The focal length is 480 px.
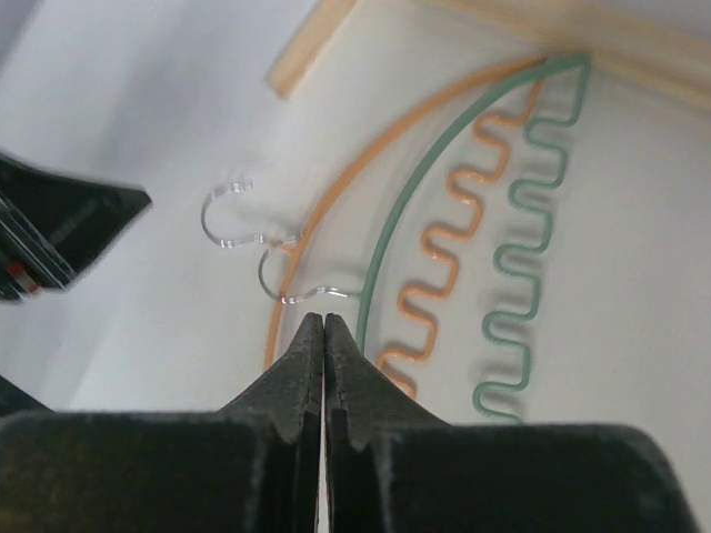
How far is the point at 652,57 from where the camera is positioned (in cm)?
35.2

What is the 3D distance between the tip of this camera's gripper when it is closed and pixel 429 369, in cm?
20.4

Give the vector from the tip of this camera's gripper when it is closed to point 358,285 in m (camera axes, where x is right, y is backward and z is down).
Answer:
(0.011, -0.208, -0.003)

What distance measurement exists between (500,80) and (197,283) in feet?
0.934

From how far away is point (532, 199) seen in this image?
13.69 inches

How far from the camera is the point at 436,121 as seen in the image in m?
0.373

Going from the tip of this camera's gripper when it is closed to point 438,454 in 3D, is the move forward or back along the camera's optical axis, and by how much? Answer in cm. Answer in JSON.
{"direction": "back", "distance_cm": 11.6}

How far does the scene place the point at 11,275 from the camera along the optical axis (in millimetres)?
234

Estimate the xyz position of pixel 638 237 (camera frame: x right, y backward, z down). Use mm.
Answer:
(189, -330, -20)

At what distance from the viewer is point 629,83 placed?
352 mm

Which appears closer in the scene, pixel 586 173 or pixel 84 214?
pixel 84 214

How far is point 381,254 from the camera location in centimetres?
35.8

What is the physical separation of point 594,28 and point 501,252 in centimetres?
18.4

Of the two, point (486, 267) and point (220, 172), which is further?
point (220, 172)

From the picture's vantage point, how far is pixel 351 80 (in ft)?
1.291

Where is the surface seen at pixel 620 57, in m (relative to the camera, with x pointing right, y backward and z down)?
(0.192, -0.356, -0.152)

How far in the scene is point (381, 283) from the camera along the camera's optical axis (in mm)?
354

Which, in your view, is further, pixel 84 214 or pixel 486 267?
pixel 486 267

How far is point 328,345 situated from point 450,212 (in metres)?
0.262

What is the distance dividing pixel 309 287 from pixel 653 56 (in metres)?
0.299

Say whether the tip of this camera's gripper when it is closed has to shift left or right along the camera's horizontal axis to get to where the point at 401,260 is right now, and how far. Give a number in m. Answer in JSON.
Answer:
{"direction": "right", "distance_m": 0.043}

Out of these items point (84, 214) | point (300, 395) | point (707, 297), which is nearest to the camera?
point (300, 395)

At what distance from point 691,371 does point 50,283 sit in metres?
0.380

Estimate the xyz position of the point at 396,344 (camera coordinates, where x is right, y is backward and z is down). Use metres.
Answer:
(0.028, -0.343, 0.056)

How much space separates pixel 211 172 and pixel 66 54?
0.731 ft

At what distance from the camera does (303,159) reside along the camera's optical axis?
1.267 ft

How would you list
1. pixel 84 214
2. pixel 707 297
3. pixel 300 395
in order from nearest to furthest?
pixel 300 395
pixel 84 214
pixel 707 297
